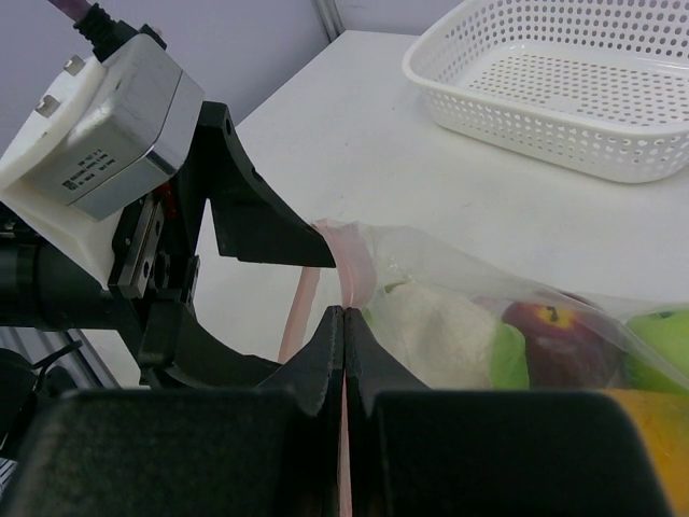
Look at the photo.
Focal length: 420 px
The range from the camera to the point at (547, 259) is 15.6 inches.
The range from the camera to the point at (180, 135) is 4.7 inches.
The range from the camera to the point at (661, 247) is 14.5 inches.
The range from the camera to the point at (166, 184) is 6.7 inches.
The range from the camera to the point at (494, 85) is 22.6 inches.
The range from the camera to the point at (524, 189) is 17.9 inches.
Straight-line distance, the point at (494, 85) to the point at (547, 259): 11.7 inches.
